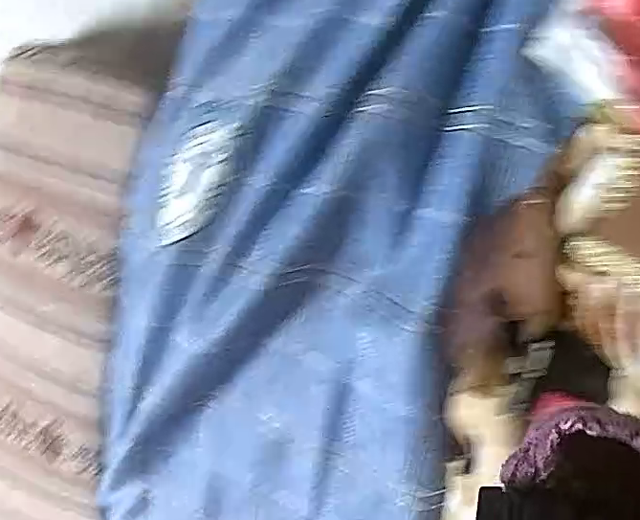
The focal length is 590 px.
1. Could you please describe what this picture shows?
A blurry view shows a large piece of blue fabric with thin pale lines and a whitish patch, lying between a beige-pink striped fabric surface on the left and a jumble of mixed items on the right, including something purple and fuzzy.
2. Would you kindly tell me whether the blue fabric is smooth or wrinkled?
The blue fabric is wrinkled, with several long creases running through it.
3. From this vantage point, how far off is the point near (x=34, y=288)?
Estimated at 75.8 cm.
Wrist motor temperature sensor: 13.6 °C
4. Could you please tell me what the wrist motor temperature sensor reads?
The wrist motor temperature sensor reads 13.6 °C.
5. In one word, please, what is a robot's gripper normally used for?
Grasping
